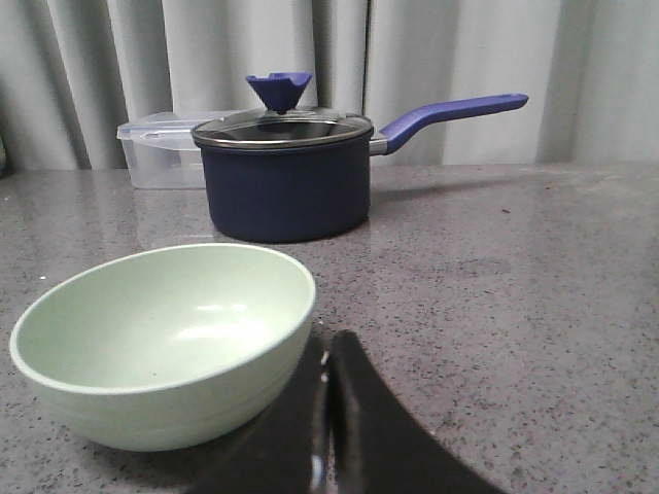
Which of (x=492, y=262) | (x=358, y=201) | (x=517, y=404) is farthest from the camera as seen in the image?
(x=358, y=201)

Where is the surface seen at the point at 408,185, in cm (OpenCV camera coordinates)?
(9.8, -5.9, 60.6)

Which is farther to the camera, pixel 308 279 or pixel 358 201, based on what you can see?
pixel 358 201

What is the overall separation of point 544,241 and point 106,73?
62.8cm

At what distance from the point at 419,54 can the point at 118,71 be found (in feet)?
1.413

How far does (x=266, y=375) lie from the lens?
0.210m

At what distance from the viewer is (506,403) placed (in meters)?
0.250

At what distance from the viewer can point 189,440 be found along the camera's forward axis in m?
0.200

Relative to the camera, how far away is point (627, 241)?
43.5 centimetres

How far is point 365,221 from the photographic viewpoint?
0.497 meters

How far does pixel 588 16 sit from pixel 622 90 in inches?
4.18

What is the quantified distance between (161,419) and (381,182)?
0.470 meters

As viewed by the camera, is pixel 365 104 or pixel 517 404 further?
pixel 365 104

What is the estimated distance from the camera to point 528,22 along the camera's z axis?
0.643m

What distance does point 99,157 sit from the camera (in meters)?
0.752

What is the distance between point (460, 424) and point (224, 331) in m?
0.147

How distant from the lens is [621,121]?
2.262ft

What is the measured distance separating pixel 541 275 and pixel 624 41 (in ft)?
1.468

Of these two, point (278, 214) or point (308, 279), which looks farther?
point (278, 214)

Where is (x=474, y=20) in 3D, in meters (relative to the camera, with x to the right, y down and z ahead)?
(0.191, -0.277, 0.658)

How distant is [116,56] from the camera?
73.3cm

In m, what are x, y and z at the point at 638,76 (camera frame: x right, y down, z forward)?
(0.406, -0.206, 0.664)

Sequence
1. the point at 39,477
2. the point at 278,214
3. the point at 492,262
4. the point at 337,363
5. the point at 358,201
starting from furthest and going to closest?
the point at 358,201 → the point at 278,214 → the point at 492,262 → the point at 39,477 → the point at 337,363
